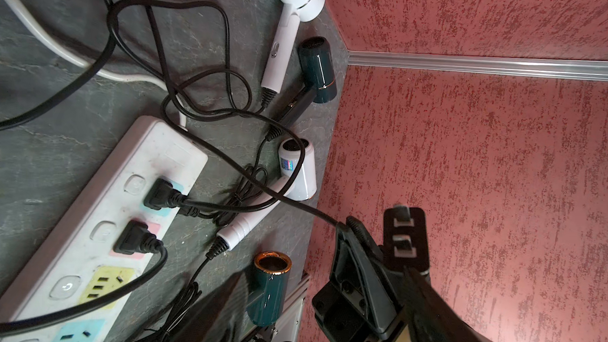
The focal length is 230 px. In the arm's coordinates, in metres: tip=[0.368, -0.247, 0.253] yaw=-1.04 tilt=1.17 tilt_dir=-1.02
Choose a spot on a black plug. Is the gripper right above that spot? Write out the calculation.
Black plug: at (137, 240)
Spot straight below the gripper: (44, 166)
Gap right in the picture ≈ 0.017 m
Gap up in the picture ≈ -0.070 m
Picture right, in the arm's axes = (cos(yaw), sin(yaw)) = (cos(-1.04), sin(-1.04)) = (0.506, -0.862)
Picture up, in the arm's axes = (-sin(yaw), cos(yaw)) = (0.862, 0.506)
Move = gap right × picture right + gap up × picture up = 0.017 × (0.506, -0.862) + (-0.070) × (0.862, 0.506) = (-0.052, -0.050) m
Goal = tip + move = (0.368, -0.247) + (-0.052, -0.050) = (0.316, -0.297) m
Distance to move = √((-0.052)² + (-0.050)²) = 0.072 m
Lined up (within 0.02 m)? 0.072 ≥ 0.02, so no
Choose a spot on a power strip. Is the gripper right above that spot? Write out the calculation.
Power strip: at (73, 270)
Spot straight below the gripper: (44, 166)
Gap right in the picture ≈ -0.021 m, after correcting for the viewing angle (in raw pixels, the point is right of the landing spot)
Gap up in the picture ≈ -0.073 m
Picture right, in the arm's axes = (cos(yaw), sin(yaw)) = (cos(-1.04), sin(-1.04)) = (0.506, -0.862)
Picture up, in the arm's axes = (-sin(yaw), cos(yaw)) = (0.862, 0.506)
Move = gap right × picture right + gap up × picture up = -0.021 × (0.506, -0.862) + (-0.073) × (0.862, 0.506) = (-0.074, -0.019) m
Goal = tip + move = (0.368, -0.247) + (-0.074, -0.019) = (0.294, -0.266) m
Distance to move = √((-0.074)² + (-0.019)²) = 0.076 m
Lined up (within 0.02 m)? 0.076 ≥ 0.02, so no
